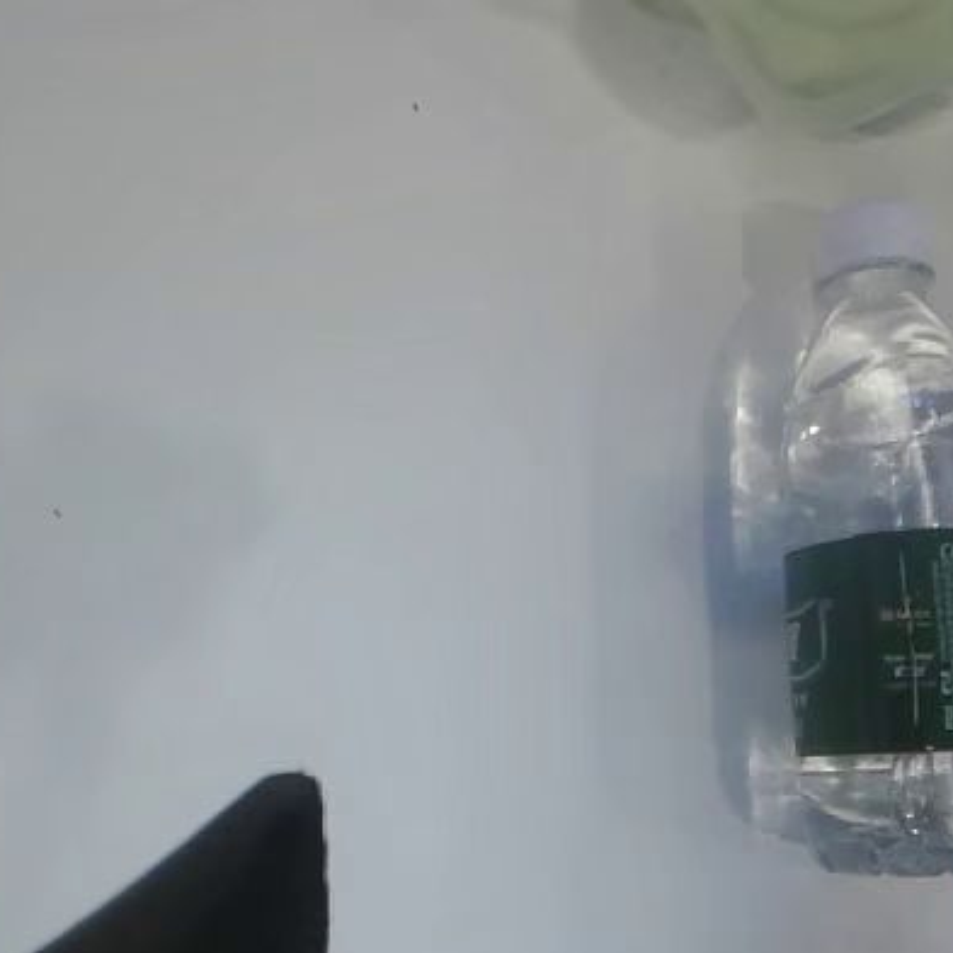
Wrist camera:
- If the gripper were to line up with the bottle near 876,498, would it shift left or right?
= right
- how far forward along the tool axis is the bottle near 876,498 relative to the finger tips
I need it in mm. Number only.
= 181
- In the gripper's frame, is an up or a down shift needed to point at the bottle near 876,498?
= down
